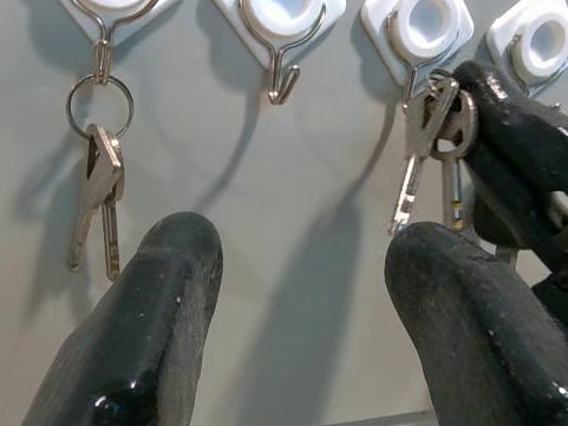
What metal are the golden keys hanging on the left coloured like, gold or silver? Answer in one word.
Silver
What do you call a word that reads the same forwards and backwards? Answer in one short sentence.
A word that reads the same both ways is called a palindrome.
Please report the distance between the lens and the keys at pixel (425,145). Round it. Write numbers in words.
Eighteen centimetres
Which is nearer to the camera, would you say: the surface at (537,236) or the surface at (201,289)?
The surface at (201,289)
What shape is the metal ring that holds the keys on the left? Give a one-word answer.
Round
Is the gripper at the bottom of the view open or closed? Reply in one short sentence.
The gripper is open, with a gap between its two dark fingers.
